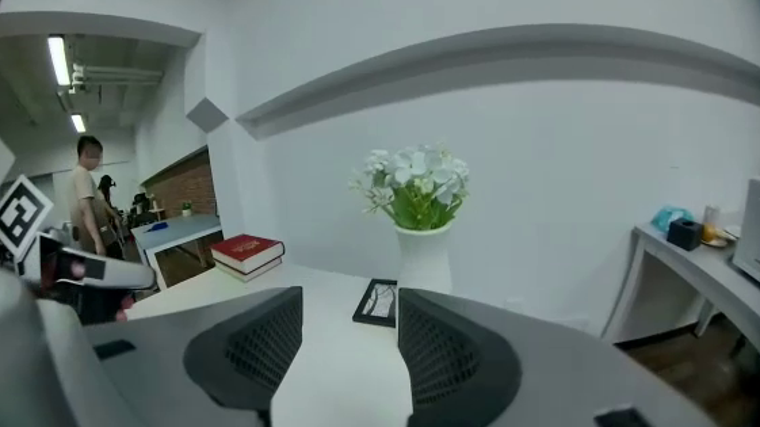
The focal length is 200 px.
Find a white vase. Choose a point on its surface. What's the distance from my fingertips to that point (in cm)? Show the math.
Where the fingertips would meet: pixel (338, 284), depth ≈ 10.7 cm
White vase: pixel (423, 255), depth ≈ 25.4 cm
Ahead = object depth − fingertip depth = 25.4 − 10.7 = 14.7 cm
Right of the fingertips ≈ 10.2 cm
Down from the fingertips ≈ 3.5 cm
Straight-line distance = √(ahead² + right² + down²) = √(14.7² + 10.2² + 3.5²) = 18.2 cm
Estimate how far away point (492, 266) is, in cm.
74.6
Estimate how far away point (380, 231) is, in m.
0.987
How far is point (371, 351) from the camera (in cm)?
31.5
